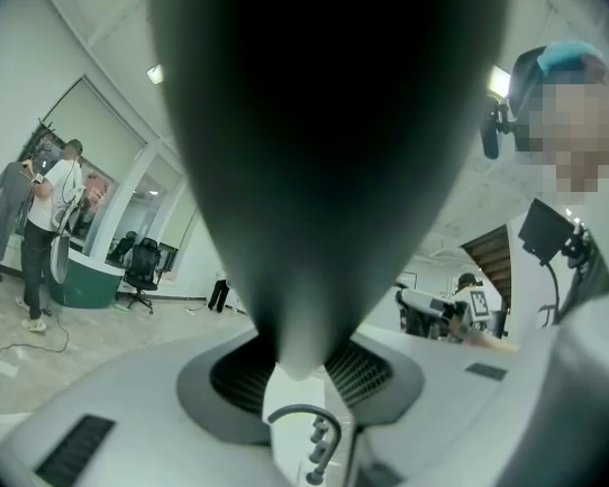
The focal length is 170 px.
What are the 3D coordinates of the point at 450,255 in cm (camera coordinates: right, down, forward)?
(350.9, 31.7, 337.3)

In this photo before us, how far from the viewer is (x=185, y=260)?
10.929 ft

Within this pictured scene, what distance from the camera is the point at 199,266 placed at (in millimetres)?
3793

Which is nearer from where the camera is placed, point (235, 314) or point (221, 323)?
point (221, 323)

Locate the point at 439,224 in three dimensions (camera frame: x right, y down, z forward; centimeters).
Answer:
(259.9, -33.3, 274.6)

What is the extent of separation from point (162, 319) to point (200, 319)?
781 millimetres

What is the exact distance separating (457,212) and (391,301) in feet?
6.145

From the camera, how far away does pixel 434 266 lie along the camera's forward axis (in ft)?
12.452

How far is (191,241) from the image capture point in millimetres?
3377

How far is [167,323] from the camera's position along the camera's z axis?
2.046 metres

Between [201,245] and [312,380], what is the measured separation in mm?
3879

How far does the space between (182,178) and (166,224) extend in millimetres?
986

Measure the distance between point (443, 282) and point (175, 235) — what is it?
6.511 metres

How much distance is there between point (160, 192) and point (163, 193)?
0.284 feet

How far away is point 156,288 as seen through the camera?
7.065ft

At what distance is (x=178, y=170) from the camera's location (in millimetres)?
2618

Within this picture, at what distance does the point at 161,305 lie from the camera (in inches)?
100.37

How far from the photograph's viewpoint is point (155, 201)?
2480mm

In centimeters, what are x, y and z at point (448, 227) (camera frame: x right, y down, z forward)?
(280.5, -29.0, 271.1)
